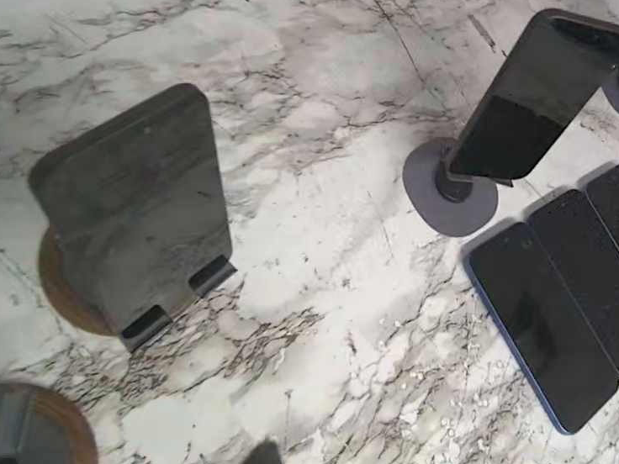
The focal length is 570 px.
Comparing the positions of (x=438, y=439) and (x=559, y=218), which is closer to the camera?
(x=438, y=439)

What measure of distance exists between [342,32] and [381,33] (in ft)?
0.12

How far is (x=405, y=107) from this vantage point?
476mm

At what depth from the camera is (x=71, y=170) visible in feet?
0.77

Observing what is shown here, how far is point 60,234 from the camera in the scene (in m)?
0.26

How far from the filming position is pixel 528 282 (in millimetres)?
430

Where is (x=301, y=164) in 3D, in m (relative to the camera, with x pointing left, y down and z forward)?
(0.002, -0.049, 0.439)

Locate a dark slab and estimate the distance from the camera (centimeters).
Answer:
(134, 202), 27.4 centimeters

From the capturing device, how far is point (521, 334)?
1.360 ft

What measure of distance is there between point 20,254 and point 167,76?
0.14 meters

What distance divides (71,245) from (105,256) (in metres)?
0.02

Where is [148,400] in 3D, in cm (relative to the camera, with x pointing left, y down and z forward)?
(8.5, 8.7, 37.0)

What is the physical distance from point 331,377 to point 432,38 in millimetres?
302

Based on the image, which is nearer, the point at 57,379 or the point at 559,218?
the point at 57,379

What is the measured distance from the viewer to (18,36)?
16.94 inches

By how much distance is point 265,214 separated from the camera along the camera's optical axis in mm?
420

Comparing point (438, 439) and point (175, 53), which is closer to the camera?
point (438, 439)

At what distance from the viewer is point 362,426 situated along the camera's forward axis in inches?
15.11
